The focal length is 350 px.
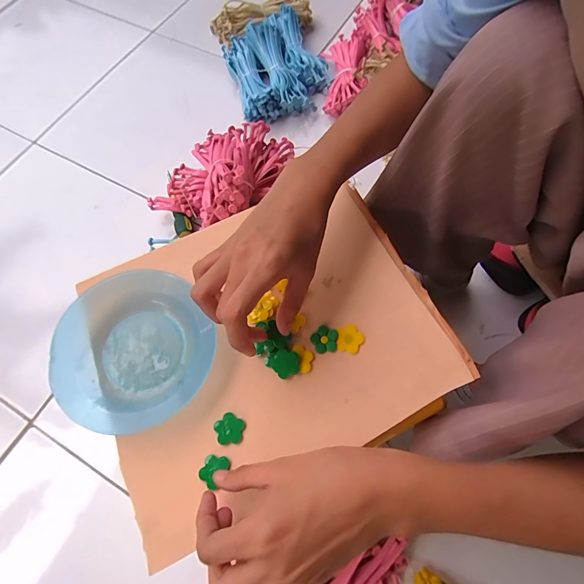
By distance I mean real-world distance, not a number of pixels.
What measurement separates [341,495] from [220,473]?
0.092 metres

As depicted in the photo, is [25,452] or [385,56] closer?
[25,452]

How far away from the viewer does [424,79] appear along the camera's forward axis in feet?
0.989

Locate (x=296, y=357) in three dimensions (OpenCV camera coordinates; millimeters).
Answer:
(4, 54, 296)

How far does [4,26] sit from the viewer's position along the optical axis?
2.785 ft

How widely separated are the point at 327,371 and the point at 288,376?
33 mm

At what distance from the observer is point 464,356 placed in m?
0.293

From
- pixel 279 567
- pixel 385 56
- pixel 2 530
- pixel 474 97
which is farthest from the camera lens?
pixel 385 56

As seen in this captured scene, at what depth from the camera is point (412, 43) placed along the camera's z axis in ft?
0.977

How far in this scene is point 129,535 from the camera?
0.576 m

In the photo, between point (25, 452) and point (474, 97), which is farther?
point (25, 452)

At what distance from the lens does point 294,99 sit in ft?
2.239

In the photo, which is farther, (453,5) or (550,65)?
(453,5)

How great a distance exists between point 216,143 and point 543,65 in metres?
0.508

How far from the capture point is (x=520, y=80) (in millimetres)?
217

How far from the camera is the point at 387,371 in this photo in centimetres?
29.5

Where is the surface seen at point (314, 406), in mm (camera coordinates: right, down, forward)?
(18, 92, 287)

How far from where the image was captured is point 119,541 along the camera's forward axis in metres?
0.569

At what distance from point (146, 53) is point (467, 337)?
0.875m

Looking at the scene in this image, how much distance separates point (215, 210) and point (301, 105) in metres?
0.318

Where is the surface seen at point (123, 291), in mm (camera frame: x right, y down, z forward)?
(-146, 0, 307)

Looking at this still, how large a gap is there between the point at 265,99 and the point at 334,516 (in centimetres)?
67.4

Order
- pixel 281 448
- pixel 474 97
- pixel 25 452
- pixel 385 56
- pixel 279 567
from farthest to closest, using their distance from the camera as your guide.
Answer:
pixel 385 56 → pixel 25 452 → pixel 281 448 → pixel 474 97 → pixel 279 567
